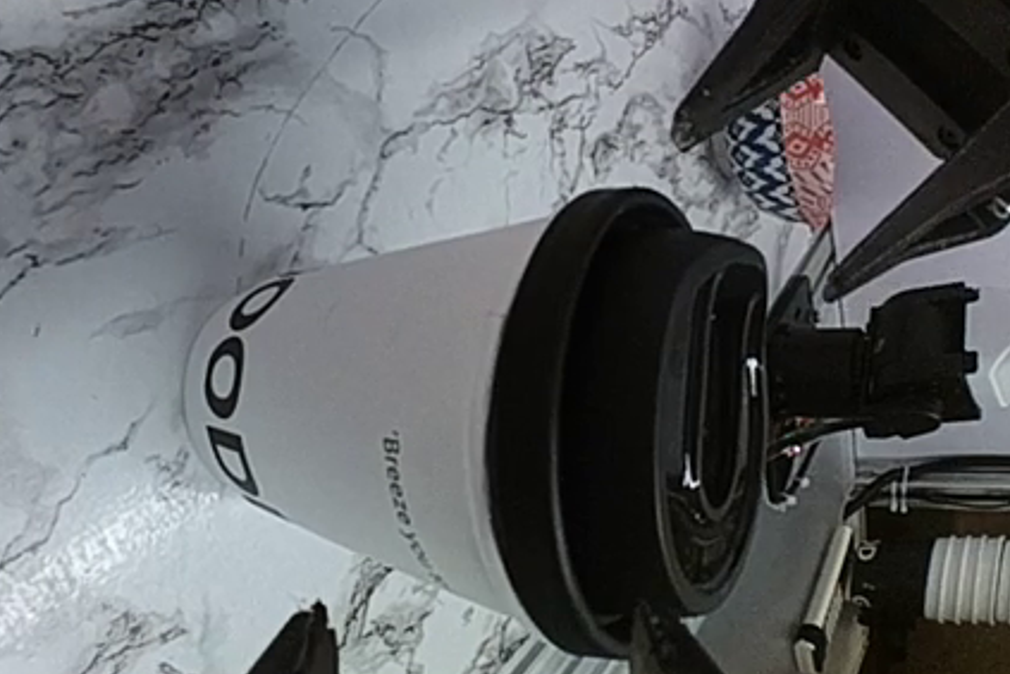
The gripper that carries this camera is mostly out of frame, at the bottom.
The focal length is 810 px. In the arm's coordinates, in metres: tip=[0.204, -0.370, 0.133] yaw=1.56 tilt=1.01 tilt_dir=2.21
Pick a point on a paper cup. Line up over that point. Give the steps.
Paper cup: at (516, 414)
Spot straight below the gripper: (77, 494)
Gap right in the picture: about 0.018 m
Gap up in the picture: about 0.028 m
Picture right, in the arm's axes = (cos(yaw), sin(yaw)) = (cos(1.56), sin(1.56)) = (0.011, 1.000)
Picture up, in the arm's axes = (-sin(yaw), cos(yaw)) = (-1.000, 0.011)
Move = gap right * picture right + gap up * picture up = 0.018 * (0.011, 1.000) + 0.028 * (-1.000, 0.011) = (-0.028, 0.018) m
New position = tip + move = (0.204, -0.370) + (-0.028, 0.018) = (0.176, -0.352) m
Length of the move = sqrt((-0.028)^2 + 0.018^2) = 0.033 m
Already lined up (within 0.02 m)? 0.033 >= 0.02, so no
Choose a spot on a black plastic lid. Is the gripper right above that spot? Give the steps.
Black plastic lid: at (629, 426)
Spot straight below the gripper: (77, 494)
Gap right in the picture: about 0.028 m
Gap up in the picture: about 0.026 m
Picture right, in the arm's axes = (cos(yaw), sin(yaw)) = (cos(1.56), sin(1.56)) = (0.011, 1.000)
Picture up, in the arm's axes = (-sin(yaw), cos(yaw)) = (-1.000, 0.011)
Move = gap right * picture right + gap up * picture up = 0.028 * (0.011, 1.000) + 0.026 * (-1.000, 0.011) = (-0.026, 0.028) m
New position = tip + move = (0.204, -0.370) + (-0.026, 0.028) = (0.178, -0.342) m
Length of the move = sqrt((-0.026)^2 + 0.028^2) = 0.038 m
Lined up (within 0.02 m)? 0.038 >= 0.02, so no
